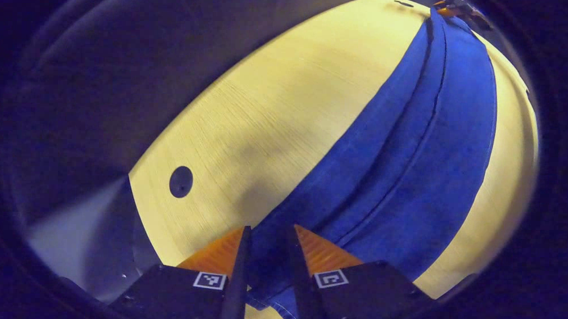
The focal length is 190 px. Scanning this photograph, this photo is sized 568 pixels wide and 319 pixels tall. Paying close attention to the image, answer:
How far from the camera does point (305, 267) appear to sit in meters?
0.083

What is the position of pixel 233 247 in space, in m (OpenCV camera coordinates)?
(-0.032, 0.069, 0.107)

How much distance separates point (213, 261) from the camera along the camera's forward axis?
8.9 centimetres

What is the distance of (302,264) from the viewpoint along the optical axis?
8.6 centimetres

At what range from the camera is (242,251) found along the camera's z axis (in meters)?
0.101

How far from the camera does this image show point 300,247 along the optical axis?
10.7cm

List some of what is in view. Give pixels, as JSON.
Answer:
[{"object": "light wooden tabletop", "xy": [273, 109]}, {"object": "blue jeans", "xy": [415, 143]}]

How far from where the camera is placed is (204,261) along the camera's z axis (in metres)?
0.088

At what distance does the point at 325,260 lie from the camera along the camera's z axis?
0.295ft

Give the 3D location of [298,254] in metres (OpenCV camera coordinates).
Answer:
(0.010, 0.067, 0.098)

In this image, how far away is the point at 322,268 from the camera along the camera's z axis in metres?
0.082
